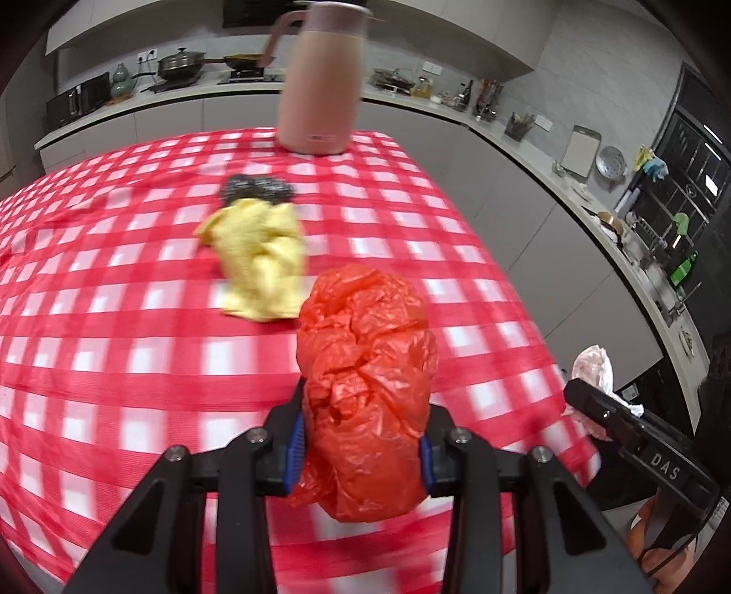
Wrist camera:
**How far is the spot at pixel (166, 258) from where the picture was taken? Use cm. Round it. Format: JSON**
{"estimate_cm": 22}

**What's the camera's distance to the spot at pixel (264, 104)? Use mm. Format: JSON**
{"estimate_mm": 1162}

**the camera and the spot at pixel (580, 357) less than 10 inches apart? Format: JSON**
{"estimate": true}

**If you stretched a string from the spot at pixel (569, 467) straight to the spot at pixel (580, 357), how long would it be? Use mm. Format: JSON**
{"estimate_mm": 121}

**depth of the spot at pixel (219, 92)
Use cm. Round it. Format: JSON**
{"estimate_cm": 102}

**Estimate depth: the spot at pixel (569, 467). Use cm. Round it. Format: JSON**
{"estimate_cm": 17}

